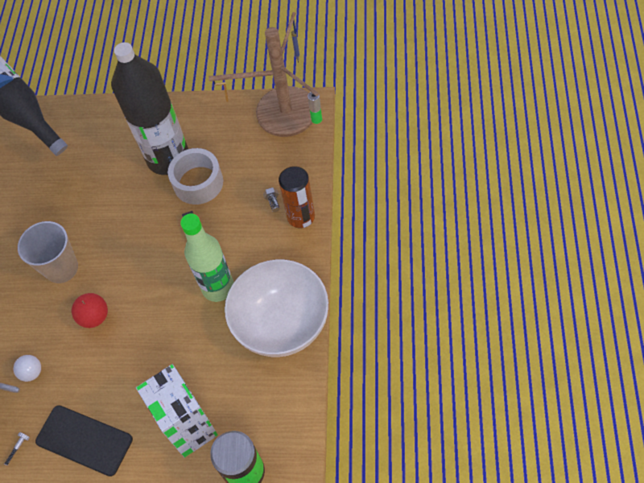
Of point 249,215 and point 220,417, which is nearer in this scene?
point 220,417

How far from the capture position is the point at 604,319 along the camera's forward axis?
6.777 feet

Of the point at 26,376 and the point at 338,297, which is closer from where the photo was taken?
the point at 26,376

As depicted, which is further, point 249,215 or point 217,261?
point 249,215

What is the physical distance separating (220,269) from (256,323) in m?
0.123

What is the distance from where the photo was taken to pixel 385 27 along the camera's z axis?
2586 millimetres

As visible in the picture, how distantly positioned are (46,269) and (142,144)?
0.288m

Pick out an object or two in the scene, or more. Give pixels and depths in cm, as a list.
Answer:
- bottle [26,109]: 154.8 cm
- bolt [272,198]: 157.5 cm

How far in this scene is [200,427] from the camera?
1.311 metres

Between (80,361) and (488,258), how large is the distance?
112.0cm

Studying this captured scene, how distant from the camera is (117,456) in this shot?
1.369 meters

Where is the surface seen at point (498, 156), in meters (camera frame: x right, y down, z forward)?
(0.489, -0.235, 2.323)

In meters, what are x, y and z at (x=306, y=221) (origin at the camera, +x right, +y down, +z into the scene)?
(-0.029, -0.036, 1.541)

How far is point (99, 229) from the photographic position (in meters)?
1.594

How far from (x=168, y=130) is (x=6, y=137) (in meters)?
0.406

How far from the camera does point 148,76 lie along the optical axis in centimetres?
143.5

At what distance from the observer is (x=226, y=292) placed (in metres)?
1.487

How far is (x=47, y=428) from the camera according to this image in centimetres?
140.1
